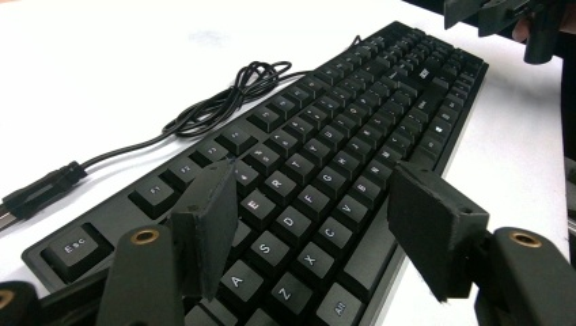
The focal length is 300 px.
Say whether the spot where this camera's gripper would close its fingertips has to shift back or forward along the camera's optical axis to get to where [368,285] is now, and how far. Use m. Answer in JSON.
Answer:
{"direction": "forward", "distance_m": 0.019}

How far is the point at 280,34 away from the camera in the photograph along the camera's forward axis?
13.14 inches

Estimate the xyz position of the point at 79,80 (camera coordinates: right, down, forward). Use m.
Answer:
(-0.157, -0.062, 0.220)

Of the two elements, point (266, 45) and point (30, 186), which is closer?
point (30, 186)

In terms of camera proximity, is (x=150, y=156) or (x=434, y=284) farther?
(x=150, y=156)

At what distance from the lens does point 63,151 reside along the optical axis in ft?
0.57

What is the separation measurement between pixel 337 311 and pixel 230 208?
0.07m

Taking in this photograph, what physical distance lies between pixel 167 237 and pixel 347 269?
9.4 centimetres

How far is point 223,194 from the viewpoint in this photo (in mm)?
83

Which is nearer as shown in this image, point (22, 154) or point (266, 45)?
point (22, 154)

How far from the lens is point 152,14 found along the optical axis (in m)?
0.31

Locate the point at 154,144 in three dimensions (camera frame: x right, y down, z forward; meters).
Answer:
(-0.082, -0.011, 0.179)

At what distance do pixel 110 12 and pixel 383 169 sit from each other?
31.0 cm

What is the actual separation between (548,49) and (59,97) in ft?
1.50

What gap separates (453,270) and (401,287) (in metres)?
0.09

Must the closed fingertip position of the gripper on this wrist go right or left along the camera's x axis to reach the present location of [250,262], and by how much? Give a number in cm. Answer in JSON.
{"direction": "left", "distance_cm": 2.6}

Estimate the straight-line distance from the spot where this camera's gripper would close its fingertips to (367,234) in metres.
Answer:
0.06

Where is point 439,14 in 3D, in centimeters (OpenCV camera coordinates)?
(27.5, -27.0, 53.1)

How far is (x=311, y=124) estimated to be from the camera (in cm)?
20.4

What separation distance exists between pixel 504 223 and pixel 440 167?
56 millimetres

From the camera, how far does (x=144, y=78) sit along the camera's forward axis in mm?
236

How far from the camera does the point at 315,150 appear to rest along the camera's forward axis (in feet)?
0.60

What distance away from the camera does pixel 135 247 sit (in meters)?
0.06

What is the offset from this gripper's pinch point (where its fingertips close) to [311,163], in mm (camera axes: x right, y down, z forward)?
(4, -7, 61)

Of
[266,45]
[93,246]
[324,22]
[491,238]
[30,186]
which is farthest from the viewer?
[324,22]

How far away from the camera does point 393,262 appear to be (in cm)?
14.6

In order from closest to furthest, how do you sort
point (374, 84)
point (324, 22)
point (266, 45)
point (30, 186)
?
point (30, 186) → point (374, 84) → point (266, 45) → point (324, 22)
